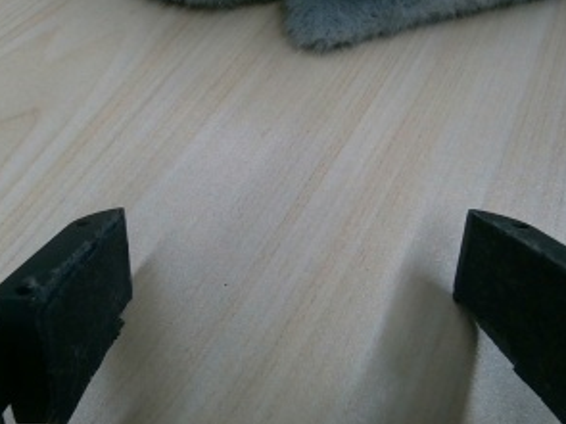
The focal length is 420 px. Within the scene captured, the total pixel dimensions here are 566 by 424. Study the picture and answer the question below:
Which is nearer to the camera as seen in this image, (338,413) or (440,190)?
(338,413)

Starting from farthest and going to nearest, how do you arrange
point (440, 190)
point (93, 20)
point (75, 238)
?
1. point (93, 20)
2. point (440, 190)
3. point (75, 238)

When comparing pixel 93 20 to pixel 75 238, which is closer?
pixel 75 238

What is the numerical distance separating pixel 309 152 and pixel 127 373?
0.08m

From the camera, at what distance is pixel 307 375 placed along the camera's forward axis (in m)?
0.10

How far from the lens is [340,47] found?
14.6cm

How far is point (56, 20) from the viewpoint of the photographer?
0.476 ft

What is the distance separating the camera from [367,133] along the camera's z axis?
0.424ft

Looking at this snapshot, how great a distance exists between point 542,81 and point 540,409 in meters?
0.10

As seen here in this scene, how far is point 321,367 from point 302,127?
0.228ft

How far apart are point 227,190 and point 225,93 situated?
0.120 feet

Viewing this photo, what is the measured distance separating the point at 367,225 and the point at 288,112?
0.04 m

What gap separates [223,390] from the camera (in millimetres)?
94

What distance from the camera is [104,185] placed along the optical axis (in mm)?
116

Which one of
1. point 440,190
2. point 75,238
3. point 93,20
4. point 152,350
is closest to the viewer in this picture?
point 75,238

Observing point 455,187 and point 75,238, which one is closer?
point 75,238

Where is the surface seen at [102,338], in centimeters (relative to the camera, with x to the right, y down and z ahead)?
(-3.4, 2.4, 7.7)

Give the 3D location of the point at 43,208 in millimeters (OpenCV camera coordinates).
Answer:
(-67, -1, 111)

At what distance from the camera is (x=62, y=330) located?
6.3 centimetres

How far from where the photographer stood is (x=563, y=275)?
6.8 centimetres

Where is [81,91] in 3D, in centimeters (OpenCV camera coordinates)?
(-6.6, -3.9, 13.1)

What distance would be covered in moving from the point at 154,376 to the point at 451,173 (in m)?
0.10

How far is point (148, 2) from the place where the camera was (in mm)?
152
